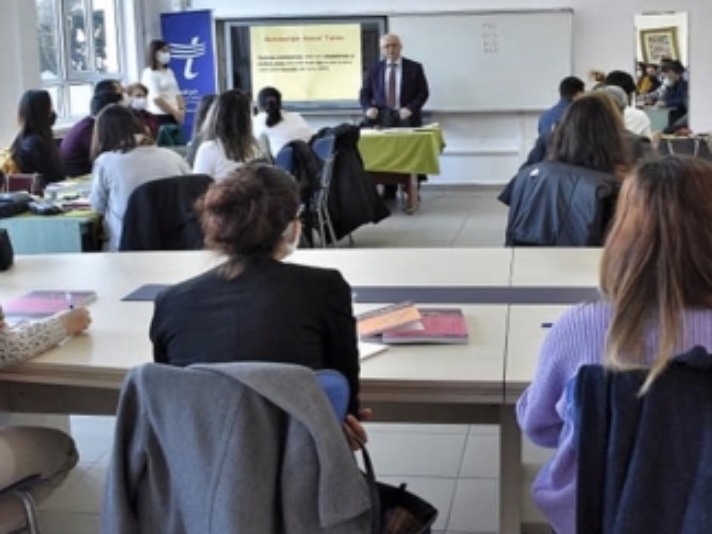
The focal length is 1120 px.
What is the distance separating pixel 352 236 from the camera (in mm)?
8199

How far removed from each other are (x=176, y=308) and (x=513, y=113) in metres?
8.56

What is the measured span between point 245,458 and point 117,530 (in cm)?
29

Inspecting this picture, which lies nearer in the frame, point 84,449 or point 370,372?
point 370,372

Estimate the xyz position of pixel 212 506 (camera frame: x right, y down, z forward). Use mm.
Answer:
(-237, 395, 1864)

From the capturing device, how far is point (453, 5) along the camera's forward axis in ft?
33.6

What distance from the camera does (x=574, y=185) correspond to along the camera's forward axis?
13.1 feet

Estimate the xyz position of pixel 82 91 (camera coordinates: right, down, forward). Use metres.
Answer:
(-2.41, -1.55, 9.94)

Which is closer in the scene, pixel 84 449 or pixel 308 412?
pixel 308 412

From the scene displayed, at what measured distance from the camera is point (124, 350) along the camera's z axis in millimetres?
2525

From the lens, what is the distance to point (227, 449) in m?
1.83

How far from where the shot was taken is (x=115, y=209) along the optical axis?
4658 mm

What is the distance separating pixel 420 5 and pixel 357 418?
28.1 feet

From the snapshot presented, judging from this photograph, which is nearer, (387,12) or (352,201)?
(352,201)

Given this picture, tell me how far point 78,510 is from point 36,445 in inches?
38.8

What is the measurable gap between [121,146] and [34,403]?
6.80 ft

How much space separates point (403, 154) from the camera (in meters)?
8.68

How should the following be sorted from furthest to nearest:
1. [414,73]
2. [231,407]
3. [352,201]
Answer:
1. [414,73]
2. [352,201]
3. [231,407]

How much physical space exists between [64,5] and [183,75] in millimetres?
1405

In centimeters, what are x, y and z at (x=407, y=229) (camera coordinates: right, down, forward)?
(39, -28, 839)

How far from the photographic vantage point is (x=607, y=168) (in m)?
4.07

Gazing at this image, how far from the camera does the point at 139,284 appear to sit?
3220 mm

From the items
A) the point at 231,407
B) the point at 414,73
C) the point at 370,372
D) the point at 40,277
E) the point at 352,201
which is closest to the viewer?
the point at 231,407
